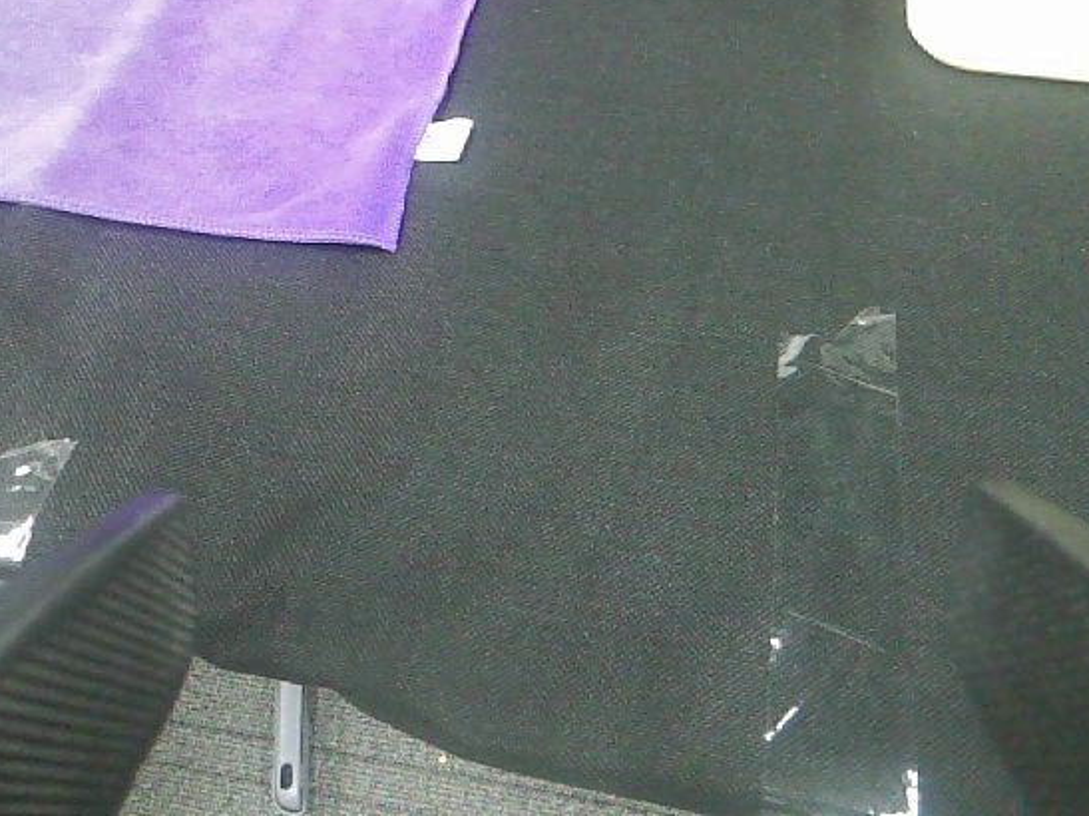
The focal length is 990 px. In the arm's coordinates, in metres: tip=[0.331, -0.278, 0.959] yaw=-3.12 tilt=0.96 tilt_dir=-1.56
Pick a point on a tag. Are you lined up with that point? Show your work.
Tag: at (448, 140)
Going straight down, the gripper lands: below the picture
Error right in the picture ≈ -0.041 m
Error up in the picture ≈ 0.270 m
Picture right, in the arm's axes = (cos(yaw), sin(yaw)) = (cos(-3.12), sin(-3.12)) = (-1.000, -0.022)
Picture up, in the arm's axes = (-sin(yaw), cos(yaw)) = (0.022, -1.000)
Move = error right × picture right + error up × picture up = -0.041 × (-1.000, -0.022) + 0.270 × (0.022, -1.000) = (0.047, -0.269) m
Target = tip + move = (0.331, -0.278) + (0.047, -0.269) = (0.378, -0.547) m
Distance to move = √(0.047² + (-0.269)²) = 0.273 m
Lined up (within 0.02 m)? 0.273 ≥ 0.02, so no
